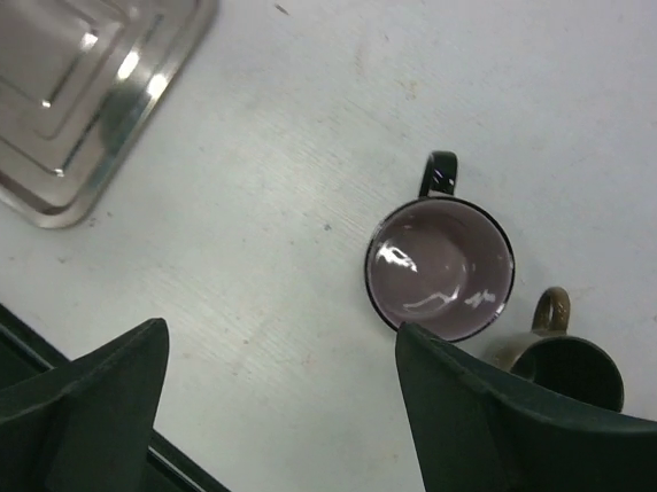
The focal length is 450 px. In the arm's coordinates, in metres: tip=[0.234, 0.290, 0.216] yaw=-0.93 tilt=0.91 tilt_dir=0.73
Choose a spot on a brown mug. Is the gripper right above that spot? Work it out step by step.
Brown mug: at (564, 364)
Spot straight below the gripper: (318, 305)
Error right in the image ≈ 0.162 m
Error up in the image ≈ -0.035 m
Image right, in the arm's axes = (cos(yaw), sin(yaw)) = (cos(-0.93), sin(-0.93)) = (0.598, -0.802)
Image up, in the arm's axes = (-sin(yaw), cos(yaw)) = (0.802, 0.598)
Move = error right × image right + error up × image up = 0.162 × (0.598, -0.802) + (-0.035) × (0.802, 0.598) = (0.069, -0.151) m
New position = tip + move = (0.234, 0.290) + (0.069, -0.151) = (0.303, 0.139) m
Length of the move = √(0.069² + (-0.151)²) = 0.166 m
Lined up (within 0.02 m)? 0.166 ≥ 0.02, so no
